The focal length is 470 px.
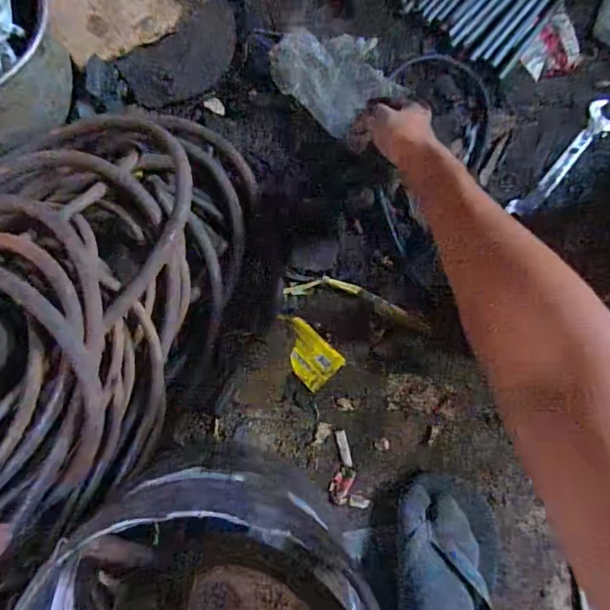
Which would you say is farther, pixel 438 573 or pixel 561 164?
pixel 561 164

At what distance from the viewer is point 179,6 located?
641 mm

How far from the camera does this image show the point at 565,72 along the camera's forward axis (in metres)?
0.68

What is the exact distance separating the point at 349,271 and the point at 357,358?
112 mm

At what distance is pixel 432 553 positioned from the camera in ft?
1.72

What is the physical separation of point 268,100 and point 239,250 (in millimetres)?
223

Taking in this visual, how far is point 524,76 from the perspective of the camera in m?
0.67

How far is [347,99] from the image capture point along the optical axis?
58.9 cm

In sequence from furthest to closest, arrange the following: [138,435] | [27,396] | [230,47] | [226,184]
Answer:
1. [230,47]
2. [226,184]
3. [138,435]
4. [27,396]

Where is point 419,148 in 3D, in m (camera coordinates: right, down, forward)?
(0.101, -0.138, 0.419)

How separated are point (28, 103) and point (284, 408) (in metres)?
0.45

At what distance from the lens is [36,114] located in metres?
0.54

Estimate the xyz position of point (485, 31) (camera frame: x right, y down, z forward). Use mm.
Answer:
(253, -383, 664)

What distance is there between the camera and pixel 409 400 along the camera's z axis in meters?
0.59

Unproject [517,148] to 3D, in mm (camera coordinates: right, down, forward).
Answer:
(293, -216, 652)

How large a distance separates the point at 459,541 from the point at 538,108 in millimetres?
578

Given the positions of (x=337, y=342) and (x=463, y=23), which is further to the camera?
(x=463, y=23)

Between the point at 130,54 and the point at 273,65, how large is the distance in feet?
0.61

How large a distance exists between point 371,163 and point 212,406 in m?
0.36

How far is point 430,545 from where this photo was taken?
0.53 m

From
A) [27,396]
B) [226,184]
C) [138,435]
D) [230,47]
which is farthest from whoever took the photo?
[230,47]

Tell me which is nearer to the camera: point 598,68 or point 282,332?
point 282,332

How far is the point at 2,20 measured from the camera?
47.3cm
